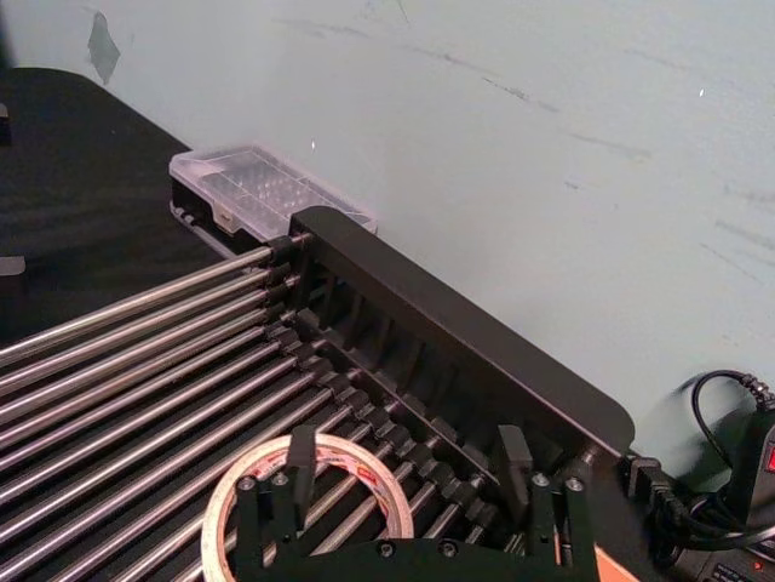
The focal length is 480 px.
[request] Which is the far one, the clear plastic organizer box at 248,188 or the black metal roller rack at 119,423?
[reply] clear plastic organizer box
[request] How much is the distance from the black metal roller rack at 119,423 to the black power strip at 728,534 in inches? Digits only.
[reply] 12.1
